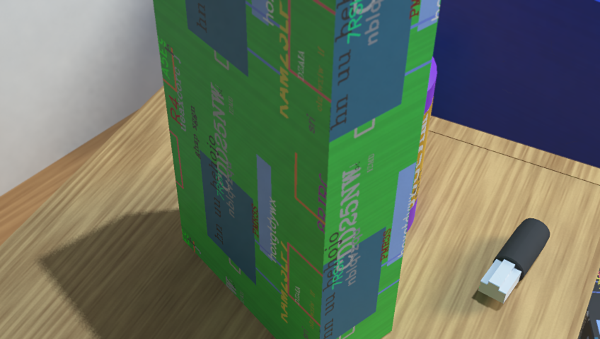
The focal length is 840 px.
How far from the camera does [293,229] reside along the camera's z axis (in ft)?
0.921

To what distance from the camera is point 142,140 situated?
1.394 feet

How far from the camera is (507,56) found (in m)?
0.727

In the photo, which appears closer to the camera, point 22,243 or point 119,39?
point 22,243

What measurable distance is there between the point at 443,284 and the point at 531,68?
0.405 meters

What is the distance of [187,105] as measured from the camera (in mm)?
306

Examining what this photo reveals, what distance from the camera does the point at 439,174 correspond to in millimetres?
410

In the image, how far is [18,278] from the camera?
360mm

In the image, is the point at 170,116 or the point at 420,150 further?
the point at 420,150

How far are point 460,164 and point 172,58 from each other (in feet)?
0.572

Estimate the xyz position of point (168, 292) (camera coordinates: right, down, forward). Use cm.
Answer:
(-5.6, 5.2, 35.6)

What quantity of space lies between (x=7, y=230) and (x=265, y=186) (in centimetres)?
60.0

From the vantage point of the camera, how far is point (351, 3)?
0.689ft

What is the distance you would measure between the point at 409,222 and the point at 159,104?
153mm

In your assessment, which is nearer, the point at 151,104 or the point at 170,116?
the point at 170,116

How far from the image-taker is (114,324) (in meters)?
0.343

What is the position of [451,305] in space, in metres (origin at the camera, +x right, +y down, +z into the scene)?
(0.064, 0.057, 0.352)

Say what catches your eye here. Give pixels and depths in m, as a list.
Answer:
- plug (514, 259): 0.353 m
